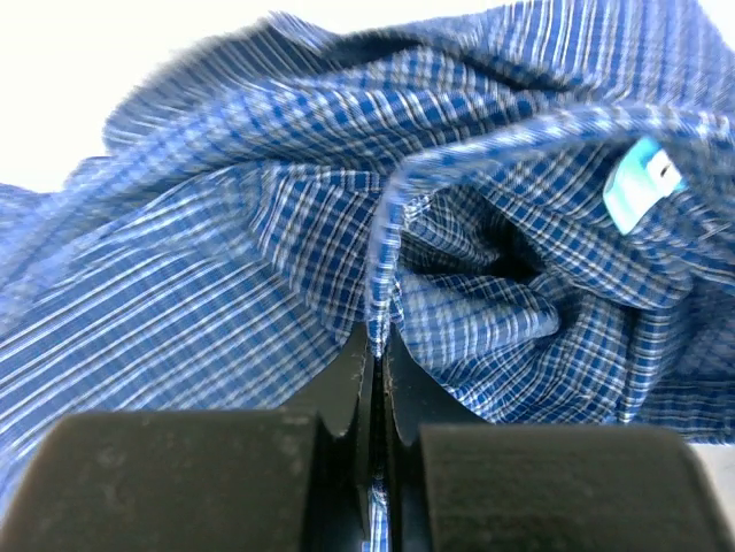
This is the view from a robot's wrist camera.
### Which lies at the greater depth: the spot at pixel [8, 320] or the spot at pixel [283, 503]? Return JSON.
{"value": "spot at pixel [8, 320]"}

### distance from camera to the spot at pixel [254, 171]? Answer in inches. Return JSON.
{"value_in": 6}

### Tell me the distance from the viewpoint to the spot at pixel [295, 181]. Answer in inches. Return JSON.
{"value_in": 6}

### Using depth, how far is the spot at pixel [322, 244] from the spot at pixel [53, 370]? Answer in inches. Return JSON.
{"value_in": 4}

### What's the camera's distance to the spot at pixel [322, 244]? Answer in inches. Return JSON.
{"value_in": 6}

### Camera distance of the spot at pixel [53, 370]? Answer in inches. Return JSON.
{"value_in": 6}

